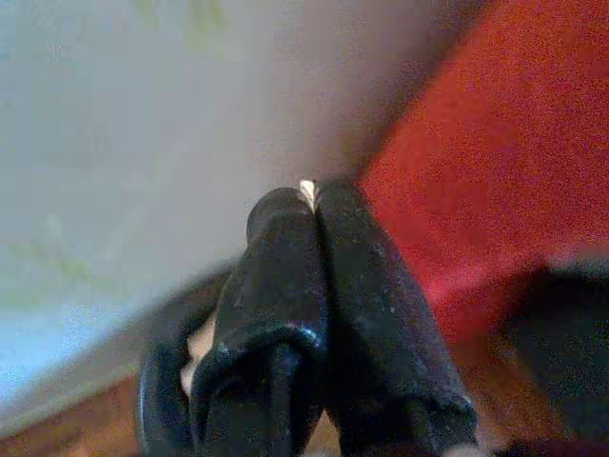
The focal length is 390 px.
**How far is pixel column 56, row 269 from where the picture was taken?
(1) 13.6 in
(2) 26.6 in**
(1) 13.6 in

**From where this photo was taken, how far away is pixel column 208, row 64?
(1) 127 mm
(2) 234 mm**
(2) 234 mm

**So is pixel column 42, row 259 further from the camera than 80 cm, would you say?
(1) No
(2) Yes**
(1) No

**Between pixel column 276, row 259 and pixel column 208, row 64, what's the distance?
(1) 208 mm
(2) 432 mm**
(1) 208 mm

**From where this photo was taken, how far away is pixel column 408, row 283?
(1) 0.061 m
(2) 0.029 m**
(1) 0.061 m

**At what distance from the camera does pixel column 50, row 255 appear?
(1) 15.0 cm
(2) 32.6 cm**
(2) 32.6 cm

